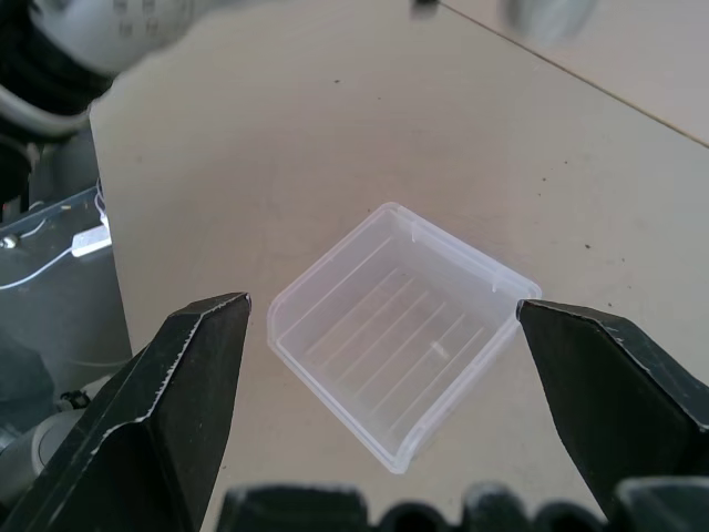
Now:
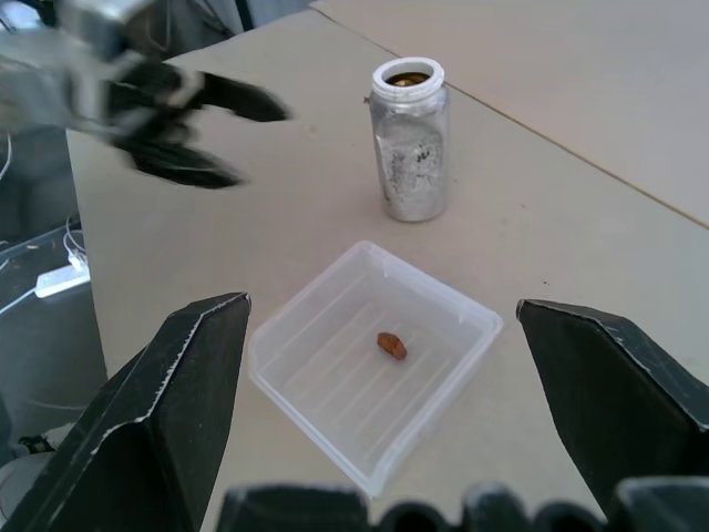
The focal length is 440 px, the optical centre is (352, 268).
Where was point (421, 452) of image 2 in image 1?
[449, 429]
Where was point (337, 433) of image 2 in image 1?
[360, 406]
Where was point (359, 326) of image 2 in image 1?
[385, 292]
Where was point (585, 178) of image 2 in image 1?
[641, 130]
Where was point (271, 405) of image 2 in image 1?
[292, 373]
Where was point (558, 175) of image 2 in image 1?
[610, 127]
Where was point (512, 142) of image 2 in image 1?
[557, 90]
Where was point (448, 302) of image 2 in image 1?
[482, 268]
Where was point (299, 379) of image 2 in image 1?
[321, 348]
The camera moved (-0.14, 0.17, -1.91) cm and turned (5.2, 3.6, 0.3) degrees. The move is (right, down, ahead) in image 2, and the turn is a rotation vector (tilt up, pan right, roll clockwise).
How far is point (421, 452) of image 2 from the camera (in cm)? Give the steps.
Match in image 1: (449, 429)
Lens distortion: small
Without the rotation = (449, 429) rotated by (-5.2, -3.6, -0.3) degrees = (424, 473)
Parallax in y = 473 - 452 = 21 px
Pixels from centre = 473 - 268 = 205 px
Depth = (focal length * move down - pixels from centre * move ahead) / parallax = (440 * 0.17 - 205 * (-1.91)) / 21 = (74.8 - (-391.55)) / 21 = 466.35 / 21 = 22.2 cm
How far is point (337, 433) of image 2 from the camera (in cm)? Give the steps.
Match in image 1: (360, 406)
Lens distortion: small
Without the rotation = (360, 406) rotated by (-5.2, -3.6, -0.3) degrees = (333, 451)
Parallax in y = 451 - 433 = 18 px
Pixels from centre = 451 - 268 = 183 px
Depth = (focal length * move down - pixels from centre * move ahead) / parallax = (440 * 0.17 - 183 * (-1.91)) / 18 = (74.8 - (-349.53)) / 18 = 424.33 / 18 = 23.6 cm
